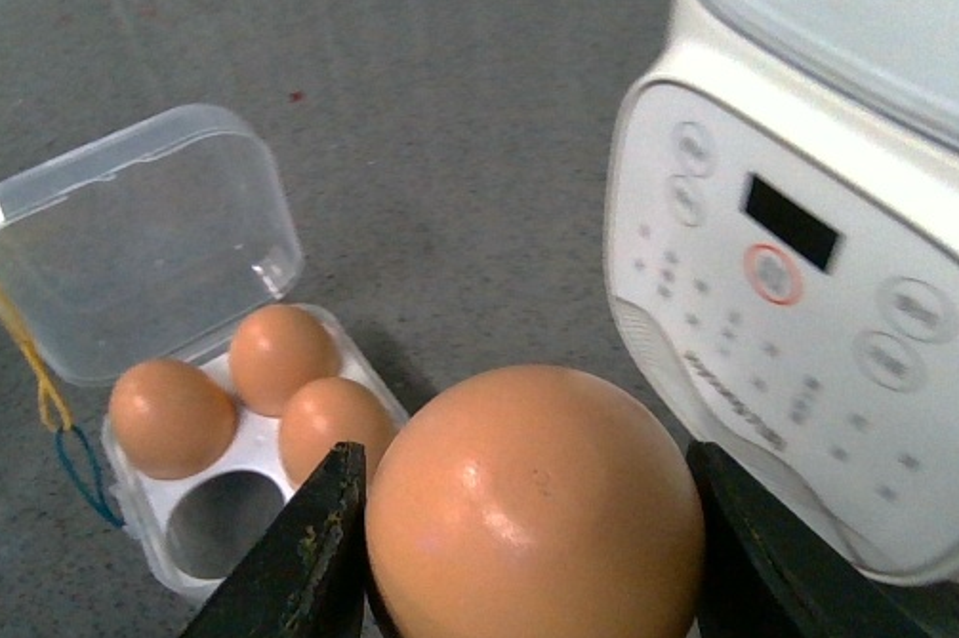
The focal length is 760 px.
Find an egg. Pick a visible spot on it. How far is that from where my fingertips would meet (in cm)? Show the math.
Where the fingertips would meet: at (507, 469), depth ≈ 10.0 cm
Egg: at (536, 522), depth ≈ 7.8 cm
Ahead = object depth − fingertip depth = 7.8 − 10.0 = -2.2 cm
Right of the fingertips ≈ 0.1 cm
Down from the fingertips ≈ 0.1 cm
Distance = √(ahead² + right² + down²) = √((-2.2)² + 0.1² + 0.1²) = 2.2 cm
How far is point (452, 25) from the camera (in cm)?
54.4
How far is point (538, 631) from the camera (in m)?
0.08
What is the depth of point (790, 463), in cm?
22.7
